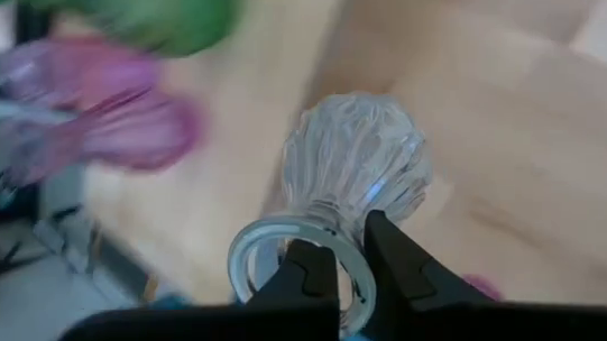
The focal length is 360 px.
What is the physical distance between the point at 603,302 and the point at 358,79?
0.30 metres

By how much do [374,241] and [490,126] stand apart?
0.951ft

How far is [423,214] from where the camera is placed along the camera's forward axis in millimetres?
372

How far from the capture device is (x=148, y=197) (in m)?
0.33

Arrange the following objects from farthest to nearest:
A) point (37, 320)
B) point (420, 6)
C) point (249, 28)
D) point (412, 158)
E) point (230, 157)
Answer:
point (37, 320), point (420, 6), point (230, 157), point (249, 28), point (412, 158)

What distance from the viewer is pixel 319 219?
0.10 m

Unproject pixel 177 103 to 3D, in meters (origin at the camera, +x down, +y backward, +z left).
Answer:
(-0.049, -0.269, 0.092)

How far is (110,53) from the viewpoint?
0.868ft

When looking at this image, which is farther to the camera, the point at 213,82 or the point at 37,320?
the point at 37,320

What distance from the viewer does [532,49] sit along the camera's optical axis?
293mm

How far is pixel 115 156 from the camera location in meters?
0.23

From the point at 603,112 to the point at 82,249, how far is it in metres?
2.39

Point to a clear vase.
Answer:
(353, 171)

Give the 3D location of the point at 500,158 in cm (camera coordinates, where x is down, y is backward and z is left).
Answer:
(-1.1, -32.5, -18.1)

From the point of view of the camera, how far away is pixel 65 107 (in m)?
0.25

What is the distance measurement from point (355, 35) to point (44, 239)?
2581 millimetres

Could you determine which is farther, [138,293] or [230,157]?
[138,293]

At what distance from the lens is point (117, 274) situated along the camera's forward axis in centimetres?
197.2
